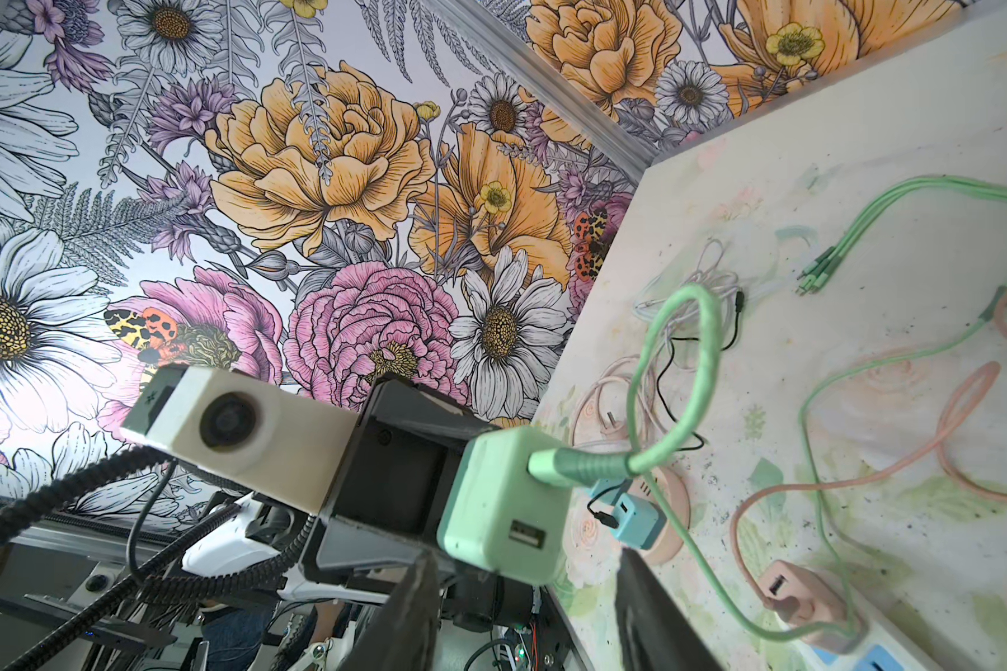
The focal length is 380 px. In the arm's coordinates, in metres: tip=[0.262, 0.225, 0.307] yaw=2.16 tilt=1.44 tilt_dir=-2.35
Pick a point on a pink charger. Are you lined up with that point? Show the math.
Pink charger: pixel (796, 599)
Where the gripper would land, going straight down: below the picture
Error right in the picture ≈ -0.029 m
Error up in the picture ≈ 0.039 m
Picture right, in the arm's axes = (cos(yaw), sin(yaw)) = (cos(2.16), sin(2.16)) = (-0.556, 0.831)
Picture up, in the arm's axes = (-sin(yaw), cos(yaw)) = (-0.831, -0.556)
Move = error right × picture right + error up × picture up = -0.029 × (-0.556, 0.831) + 0.039 × (-0.831, -0.556) = (-0.016, -0.046) m
Goal = tip + move = (0.262, 0.225) + (-0.016, -0.046) = (0.246, 0.179) m
Distance to move = √((-0.016)² + (-0.046)²) = 0.049 m
Lined up (within 0.02 m)? 0.049 ≥ 0.02, so no
